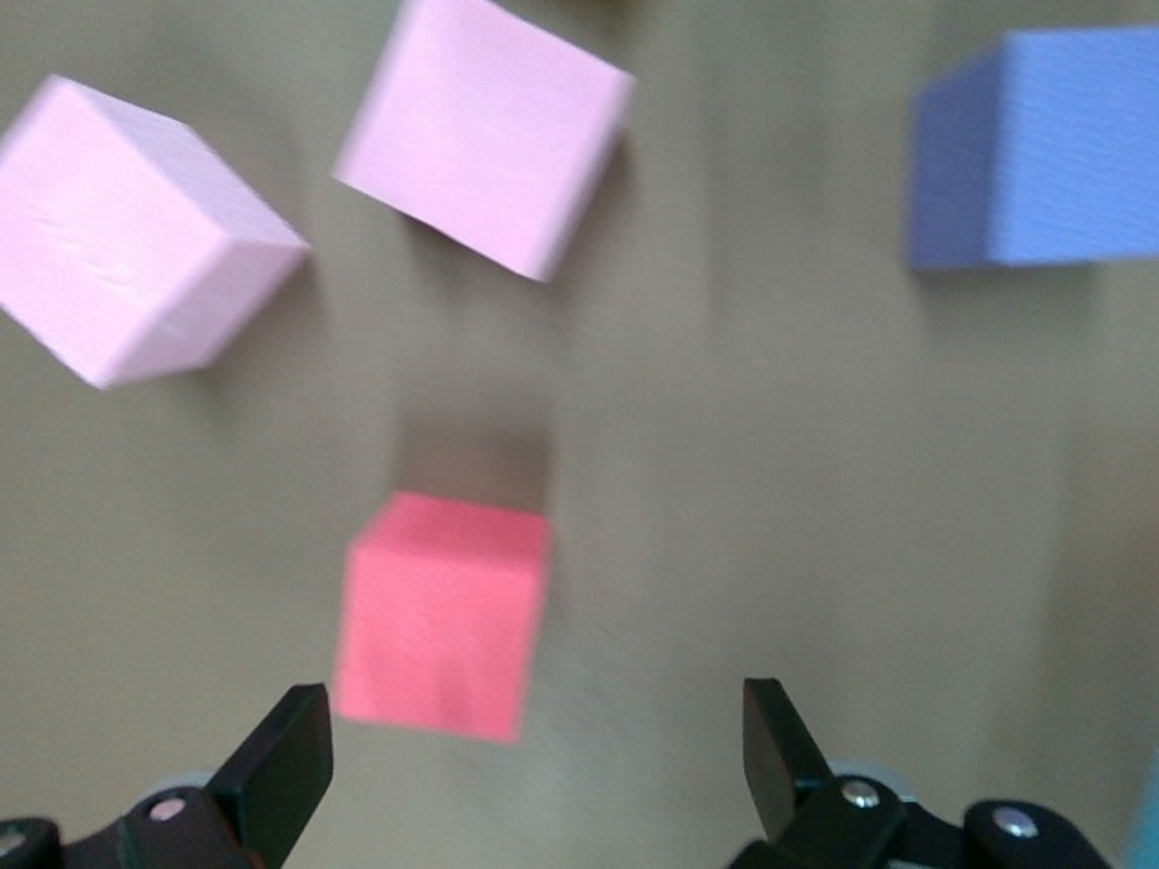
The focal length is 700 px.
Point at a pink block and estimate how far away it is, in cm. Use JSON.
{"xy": [142, 252], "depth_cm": 19.9}
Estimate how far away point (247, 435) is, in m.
0.271
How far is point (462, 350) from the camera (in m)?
0.263
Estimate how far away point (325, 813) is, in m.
0.311
